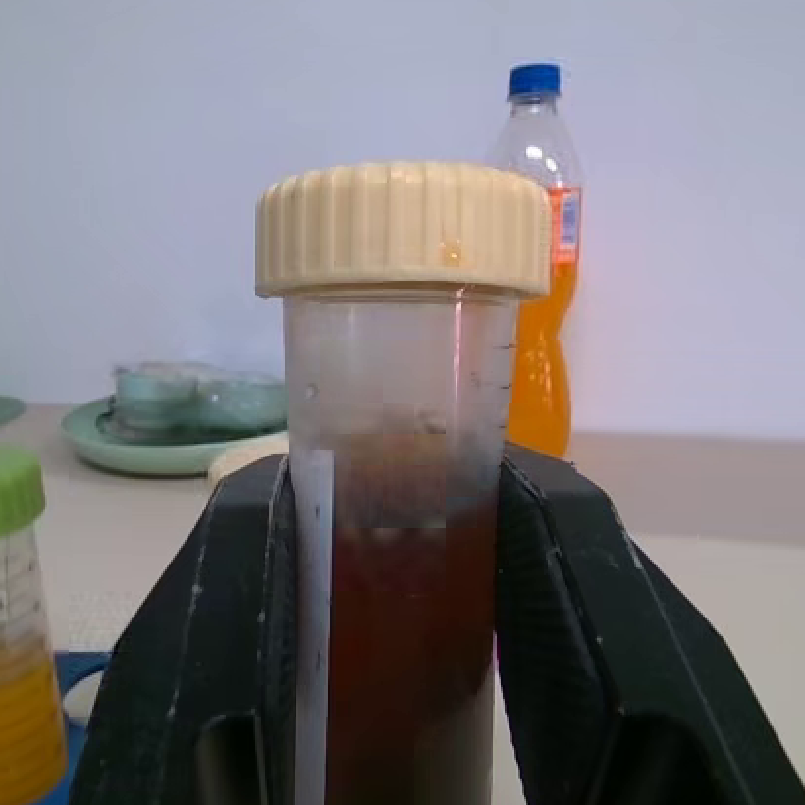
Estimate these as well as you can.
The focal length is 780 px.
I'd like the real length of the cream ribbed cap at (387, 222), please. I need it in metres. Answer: 0.032 m
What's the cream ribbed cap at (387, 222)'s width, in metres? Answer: 0.011 m
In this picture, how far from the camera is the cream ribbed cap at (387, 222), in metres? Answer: 0.075 m
